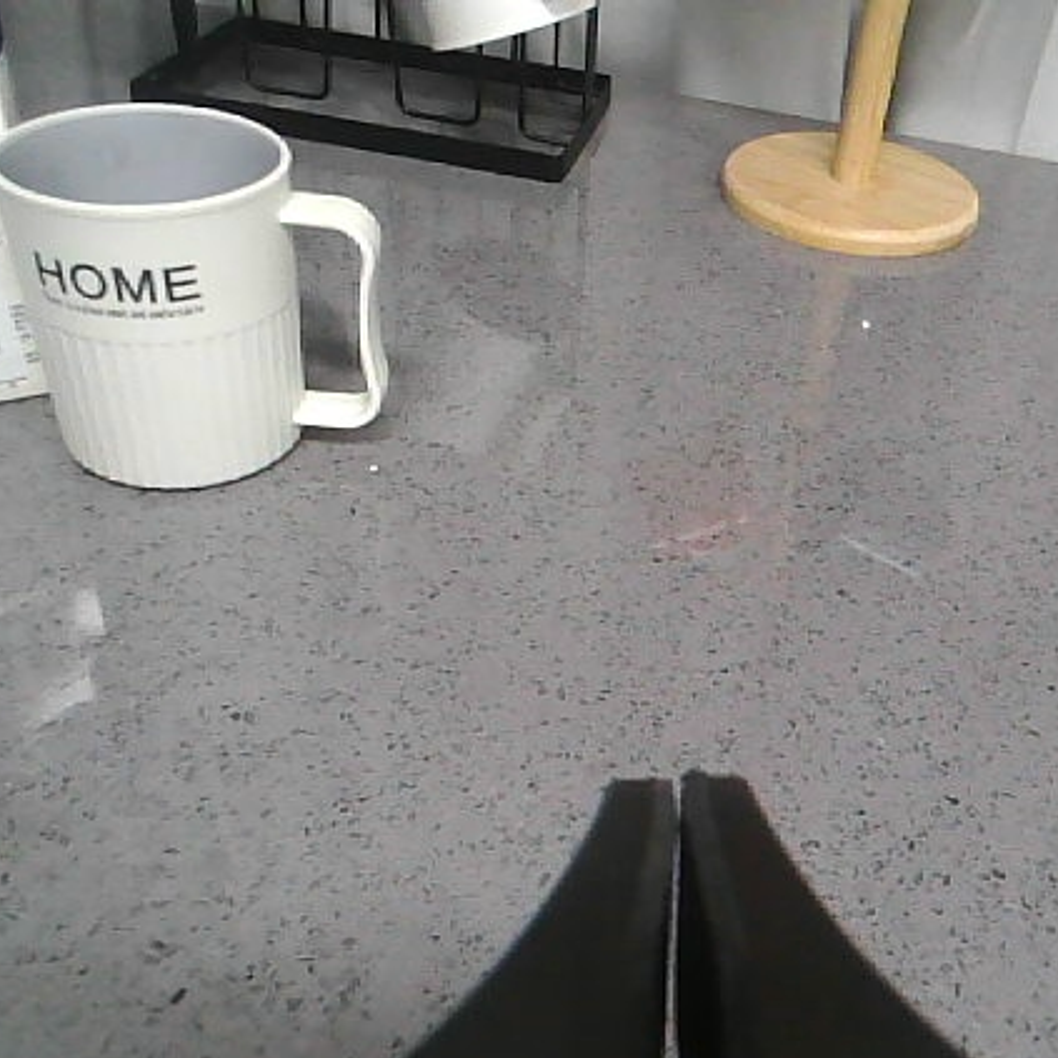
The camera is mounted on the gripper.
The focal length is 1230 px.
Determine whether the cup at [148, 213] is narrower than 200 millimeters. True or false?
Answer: True.
